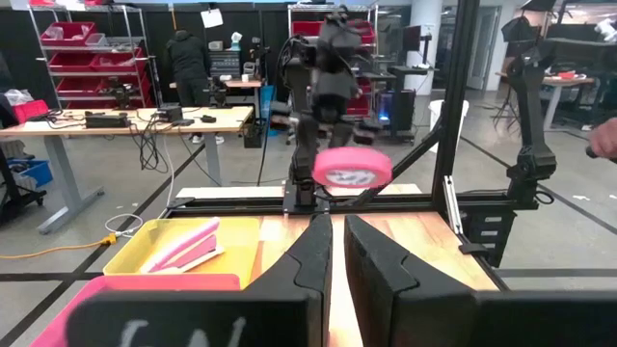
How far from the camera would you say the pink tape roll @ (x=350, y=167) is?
roughly 42.9 cm

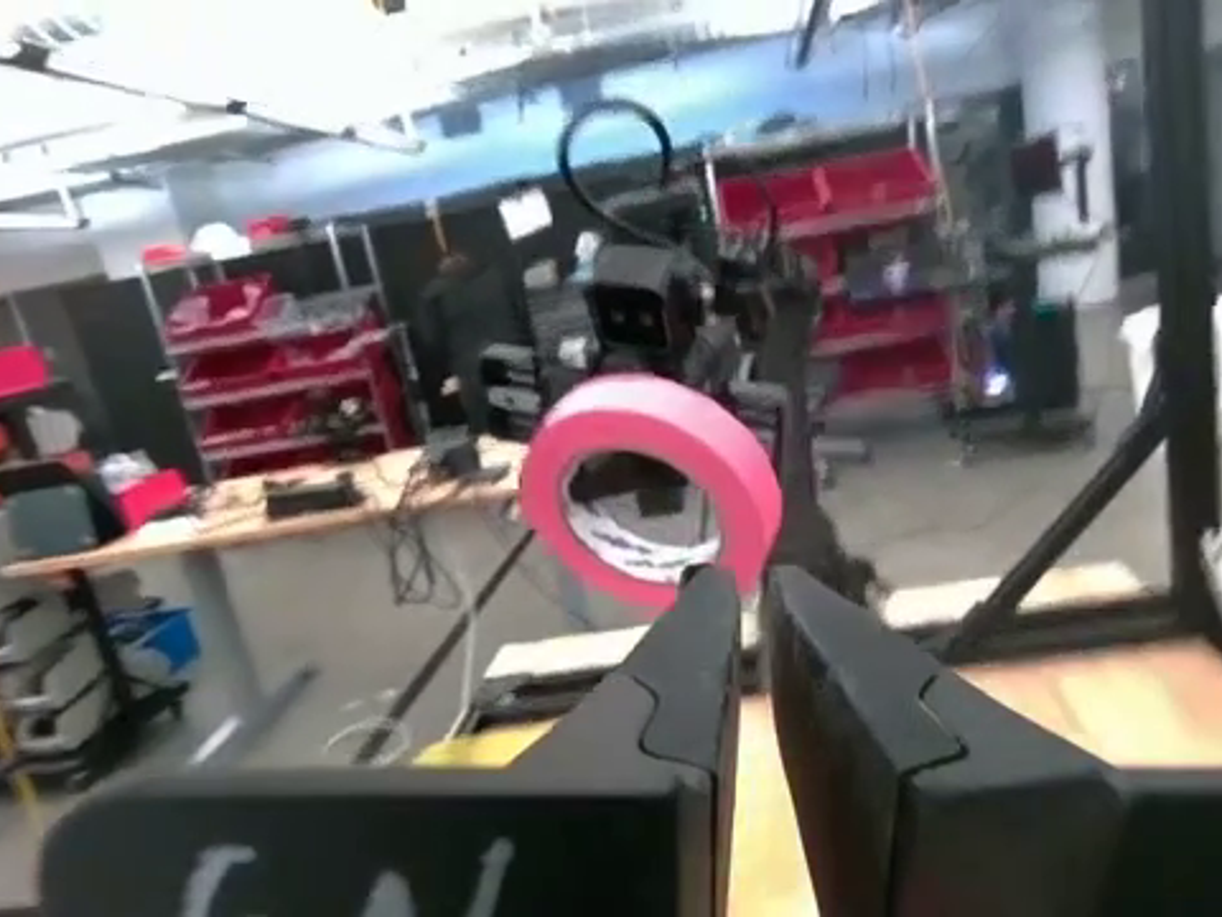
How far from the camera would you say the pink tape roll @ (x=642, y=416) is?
roughly 33.3 cm

